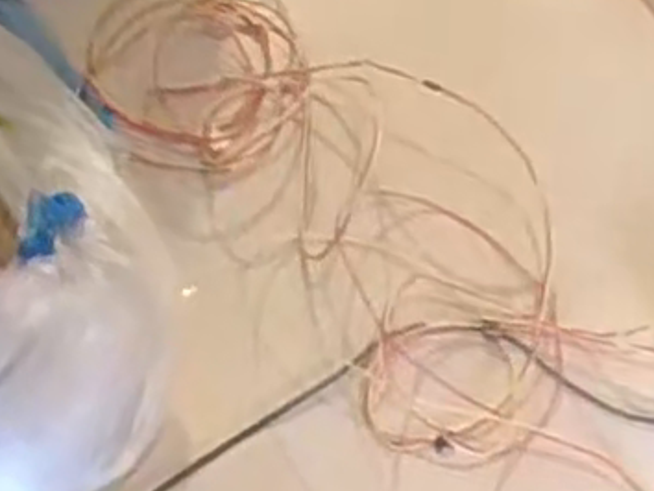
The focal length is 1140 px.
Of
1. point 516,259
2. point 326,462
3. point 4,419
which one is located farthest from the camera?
point 516,259

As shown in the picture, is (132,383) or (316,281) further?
(316,281)

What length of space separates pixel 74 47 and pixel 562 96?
0.563m

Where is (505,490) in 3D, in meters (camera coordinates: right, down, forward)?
(0.162, 0.222, 1.045)

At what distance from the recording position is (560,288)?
113.3 cm

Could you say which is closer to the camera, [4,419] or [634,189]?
[4,419]

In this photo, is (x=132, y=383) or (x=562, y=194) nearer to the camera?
(x=132, y=383)

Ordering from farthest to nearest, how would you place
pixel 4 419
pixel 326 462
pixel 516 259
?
pixel 516 259, pixel 326 462, pixel 4 419

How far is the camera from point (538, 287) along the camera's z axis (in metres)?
1.143

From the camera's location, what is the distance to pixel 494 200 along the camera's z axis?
1.163 metres

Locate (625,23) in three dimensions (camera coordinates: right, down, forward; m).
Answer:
(0.372, -0.277, 1.391)

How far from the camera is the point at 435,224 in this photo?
1171 millimetres

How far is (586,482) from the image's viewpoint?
1.050 m

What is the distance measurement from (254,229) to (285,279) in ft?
0.208

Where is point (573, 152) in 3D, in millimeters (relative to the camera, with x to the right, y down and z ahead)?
(263, -99, 1201)

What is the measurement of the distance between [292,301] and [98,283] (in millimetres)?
228

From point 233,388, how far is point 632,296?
16.03 inches

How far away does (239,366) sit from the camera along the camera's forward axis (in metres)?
1.116

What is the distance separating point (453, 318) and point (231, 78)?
0.347m

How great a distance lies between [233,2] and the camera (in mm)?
1269

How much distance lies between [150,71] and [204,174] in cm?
12.8

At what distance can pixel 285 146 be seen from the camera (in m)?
1.208

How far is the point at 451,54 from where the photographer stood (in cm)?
132.3
